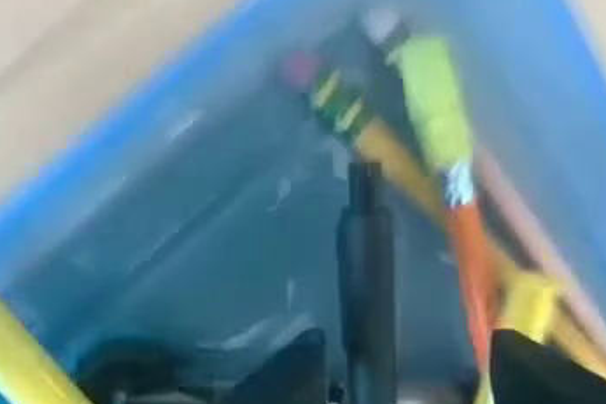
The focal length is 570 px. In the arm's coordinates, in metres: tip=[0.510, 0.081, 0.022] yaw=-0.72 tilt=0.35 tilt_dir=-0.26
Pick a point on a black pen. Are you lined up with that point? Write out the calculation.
Black pen: pixel (370, 303)
Going straight down, the gripper lands at: (377, 348)
Error right in the picture ~ -0.002 m
Error up in the picture ~ 0.009 m
Picture right, in the arm's axes = (cos(yaw), sin(yaw)) = (cos(-0.72), sin(-0.72)) = (0.752, -0.659)
Picture up, in the arm's axes = (-sin(yaw), cos(yaw)) = (0.659, 0.752)
Move = error right * picture right + error up * picture up = -0.002 * (0.752, -0.659) + 0.009 * (0.659, 0.752) = (0.004, 0.008) m
Goal = tip + move = (0.510, 0.081) + (0.004, 0.008) = (0.514, 0.089) m
Distance to move = sqrt(0.004**2 + 0.008**2) = 0.009 m
Lined up (within 0.02 m)? 0.009 < 0.02, so yes
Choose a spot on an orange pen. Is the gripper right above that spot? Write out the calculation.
Orange pen: pixel (475, 285)
Going straight down, the gripper lands at: (377, 348)
Error right in the picture ~ 0.023 m
Error up in the picture ~ 0.011 m
Picture right, in the arm's axes = (cos(yaw), sin(yaw)) = (cos(-0.72), sin(-0.72)) = (0.752, -0.659)
Picture up, in the arm's axes = (-sin(yaw), cos(yaw)) = (0.659, 0.752)
Move = error right * picture right + error up * picture up = 0.023 * (0.752, -0.659) + 0.011 * (0.659, 0.752) = (0.025, -0.007) m
Goal = tip + move = (0.510, 0.081) + (0.025, -0.007) = (0.535, 0.074) m
Distance to move = sqrt(0.025**2 + (-0.007)**2) = 0.026 m
Lined up (within 0.02 m)? 0.026 >= 0.02, so no
